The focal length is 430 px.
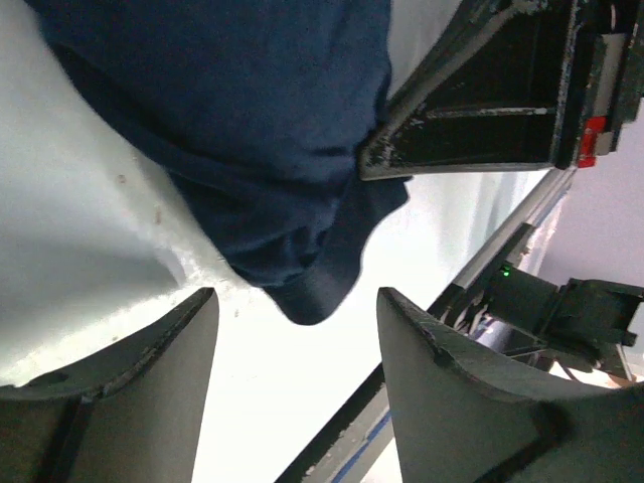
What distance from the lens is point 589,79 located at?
16.5 centimetres

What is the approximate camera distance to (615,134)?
17.3 centimetres

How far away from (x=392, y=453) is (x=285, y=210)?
0.41 m

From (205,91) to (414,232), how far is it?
0.684ft

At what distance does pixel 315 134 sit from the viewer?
0.15 metres

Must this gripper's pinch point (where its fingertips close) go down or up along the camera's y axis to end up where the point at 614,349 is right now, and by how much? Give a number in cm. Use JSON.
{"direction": "down", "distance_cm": 7.8}

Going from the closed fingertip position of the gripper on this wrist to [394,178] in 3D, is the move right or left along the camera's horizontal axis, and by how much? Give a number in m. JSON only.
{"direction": "right", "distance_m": 0.043}

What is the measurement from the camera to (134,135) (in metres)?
0.11

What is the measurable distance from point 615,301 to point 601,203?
0.33 metres

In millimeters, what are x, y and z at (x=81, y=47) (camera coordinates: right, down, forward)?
(-53, -43, 92)

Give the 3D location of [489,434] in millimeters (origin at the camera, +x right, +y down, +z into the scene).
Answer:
(23, 27, 61)

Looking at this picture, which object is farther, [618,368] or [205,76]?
[618,368]

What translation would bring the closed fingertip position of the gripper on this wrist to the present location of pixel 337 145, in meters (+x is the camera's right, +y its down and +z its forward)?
(0.015, -0.055, 0.014)

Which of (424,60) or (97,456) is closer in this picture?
(97,456)

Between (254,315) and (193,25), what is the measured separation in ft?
0.40

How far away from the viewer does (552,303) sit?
0.46 m

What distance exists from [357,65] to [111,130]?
89 mm

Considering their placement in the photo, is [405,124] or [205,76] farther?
[405,124]

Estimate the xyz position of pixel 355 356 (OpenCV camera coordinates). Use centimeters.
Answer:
(2.3, 8.0, 30.2)

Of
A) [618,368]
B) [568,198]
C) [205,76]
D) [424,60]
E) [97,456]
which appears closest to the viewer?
[97,456]

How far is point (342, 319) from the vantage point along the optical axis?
0.26 metres

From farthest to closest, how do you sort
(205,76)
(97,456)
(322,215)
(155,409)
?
(322,215) > (205,76) > (155,409) > (97,456)

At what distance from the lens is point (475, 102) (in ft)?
0.60

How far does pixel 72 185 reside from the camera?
107 millimetres

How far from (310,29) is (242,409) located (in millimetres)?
173

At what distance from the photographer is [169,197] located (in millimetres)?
132

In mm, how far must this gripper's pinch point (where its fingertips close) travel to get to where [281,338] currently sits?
74
